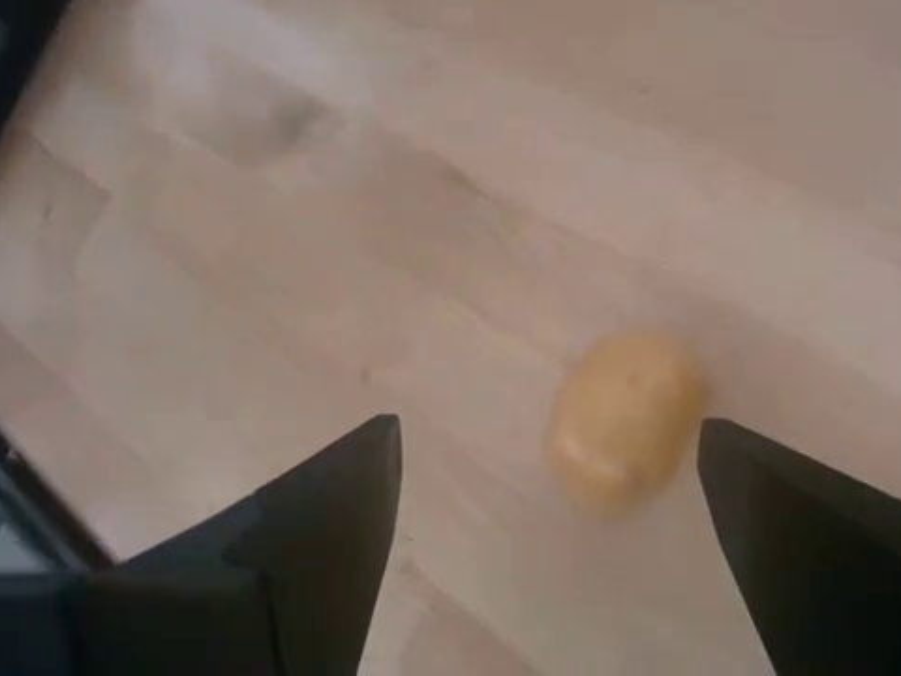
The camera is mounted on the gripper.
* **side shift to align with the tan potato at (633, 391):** right: 3cm
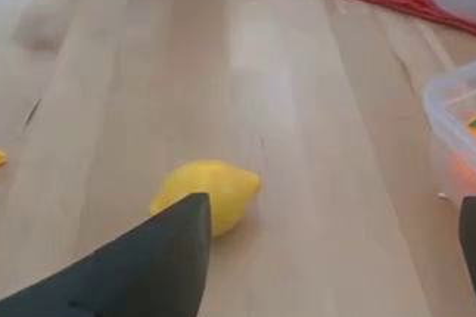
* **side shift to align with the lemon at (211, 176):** left: 5cm
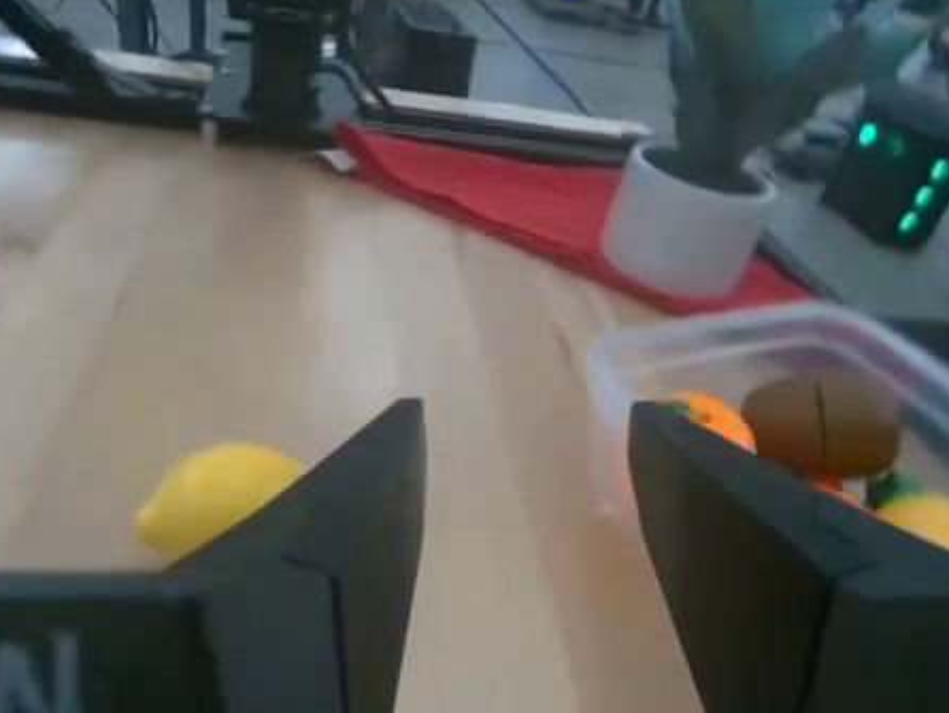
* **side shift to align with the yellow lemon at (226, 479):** left: 8cm
